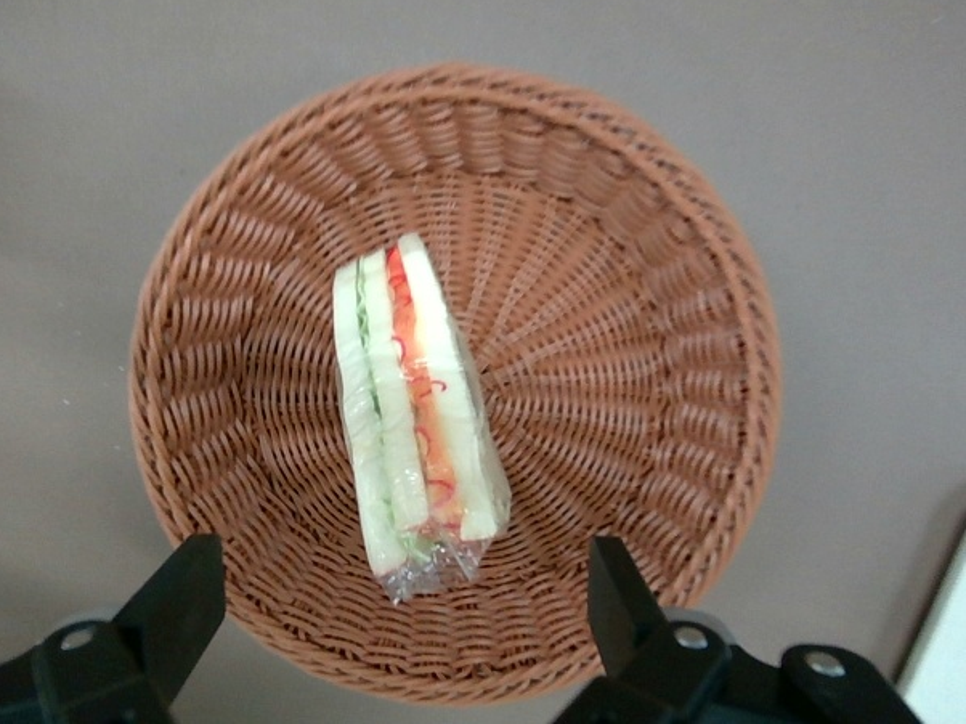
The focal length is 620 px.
vertical gripper jog to the basket @ x=600, y=275 in wrist frame:
63 mm up
end effector to the basket @ x=600, y=275 axial:
159 mm
lateral correction for the basket @ x=600, y=275:
85 mm right
